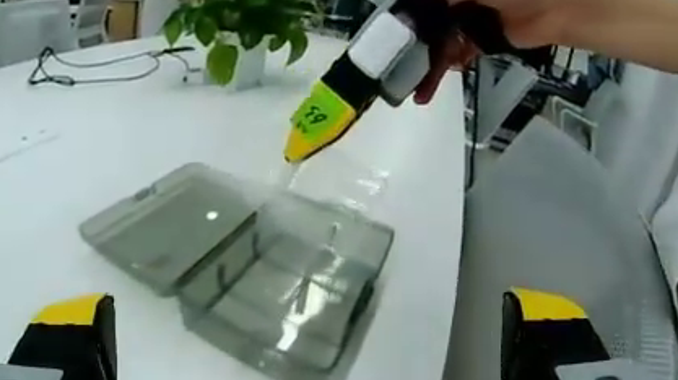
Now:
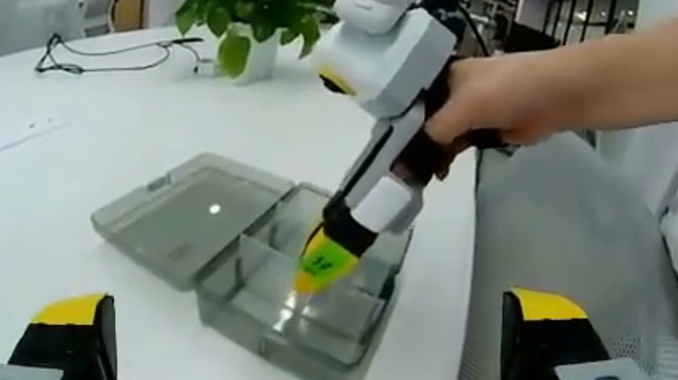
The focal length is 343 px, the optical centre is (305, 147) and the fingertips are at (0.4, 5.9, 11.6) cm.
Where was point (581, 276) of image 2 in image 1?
[571, 276]
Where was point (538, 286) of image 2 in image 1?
[535, 286]
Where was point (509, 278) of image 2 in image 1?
[496, 279]
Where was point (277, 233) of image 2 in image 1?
[258, 240]
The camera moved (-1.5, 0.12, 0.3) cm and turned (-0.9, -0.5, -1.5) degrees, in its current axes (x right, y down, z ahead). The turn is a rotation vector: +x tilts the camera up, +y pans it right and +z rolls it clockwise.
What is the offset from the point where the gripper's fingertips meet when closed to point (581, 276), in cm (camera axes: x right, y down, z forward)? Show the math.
Match in image 1: (571, 276)
Lens distortion: too large to triangulate
Depth ~ 19.7 cm
Right of the camera ~ 22.5 cm
Down from the camera ~ 10.6 cm
From the fingertips = (right, down, depth) - fingertips = (22.5, 10.6, 19.7) - (0.4, 5.9, 11.6) = (22.1, 4.7, 8.1) cm
Between the fingers? no
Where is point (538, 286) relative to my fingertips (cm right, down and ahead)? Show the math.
Match in image 1: (535, 286)
Lens distortion: too large to triangulate
Depth ~ 23.0 cm
Right of the camera ~ 20.4 cm
Down from the camera ~ 12.2 cm
From the fingertips = (right, down, depth) - fingertips = (20.4, 12.2, 23.0) - (0.4, 5.9, 11.6) = (20.0, 6.3, 11.4) cm
Between the fingers? no
